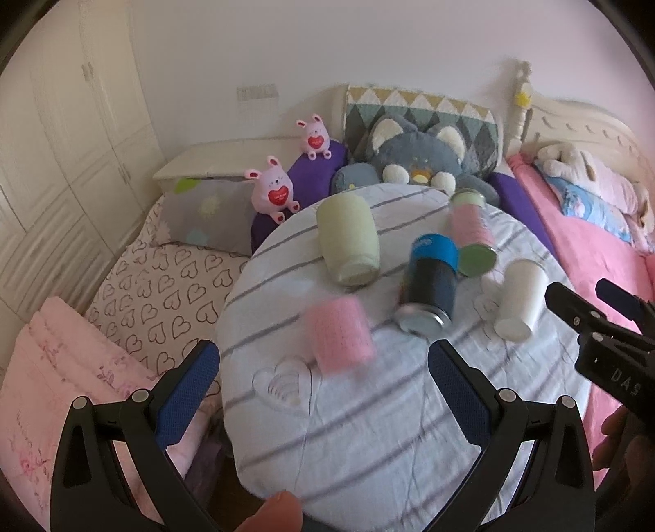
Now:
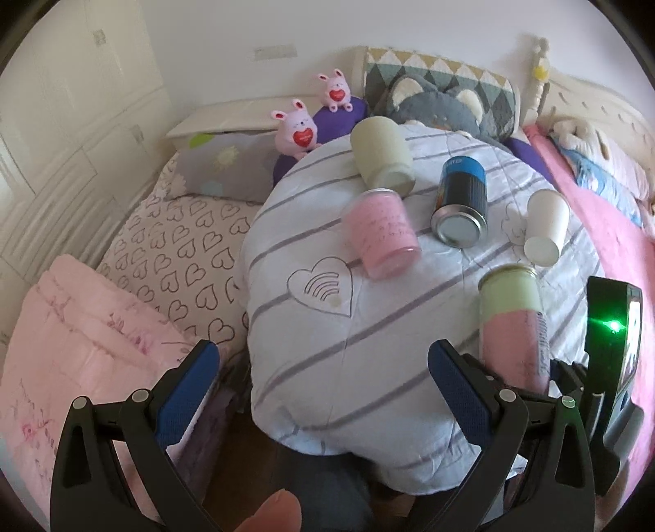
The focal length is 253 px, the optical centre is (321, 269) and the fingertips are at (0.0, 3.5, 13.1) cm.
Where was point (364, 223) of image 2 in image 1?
[321, 332]
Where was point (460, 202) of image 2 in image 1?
[423, 300]
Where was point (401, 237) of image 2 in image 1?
[354, 349]
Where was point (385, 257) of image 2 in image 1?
[340, 366]
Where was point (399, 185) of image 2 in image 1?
[362, 274]
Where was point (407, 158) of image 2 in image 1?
[371, 247]
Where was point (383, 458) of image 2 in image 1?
[342, 527]
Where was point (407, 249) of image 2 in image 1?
[362, 359]
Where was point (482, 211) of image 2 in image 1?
[446, 305]
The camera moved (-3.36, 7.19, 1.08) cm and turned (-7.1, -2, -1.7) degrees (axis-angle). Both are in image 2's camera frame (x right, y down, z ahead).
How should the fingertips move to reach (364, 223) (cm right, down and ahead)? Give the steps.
Same point in image 1: (321, 332)
Lens distortion: small
With the camera's turn undone = (321, 332) rotated by (7.1, 2, 1.7) degrees = (328, 300)
Disparity in y = 300 - 223 = 77 px
Pixels from centre = 300 - 269 = 31 px
Depth = (focal length × move down - pixels from centre × move ahead) / disparity = (253 × 7.19 - 31 × 1.08) / 77 = (1819.07 - 33.48) / 77 = 1785.59 / 77 = 23.2 cm
Right of the camera = (x - centre x) × depth / focal length = (364 - 321) × 23.2 / 253 = 3.9 cm
Down from the camera = (y - centre y) × depth / focal length = (223 - 269) × 23.2 / 253 = -4.2 cm
Offset = (right, down, depth) - fingertips = (3.9, -4.2, 23.2) - (0.0, 3.5, 13.1) = (3.9, -7.7, 10.1) cm
Between the fingers? no
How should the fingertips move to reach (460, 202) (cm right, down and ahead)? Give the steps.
Same point in image 1: (423, 300)
Lens distortion: too large to triangulate
Estimated depth ≈ 22.1 cm
Right of the camera ≈ 14.1 cm
Down from the camera ≈ -6.7 cm
Offset = (right, down, depth) - fingertips = (14.1, -6.7, 22.1) - (0.0, 3.5, 13.1) = (14.1, -10.2, 9.0) cm
Between the fingers? no
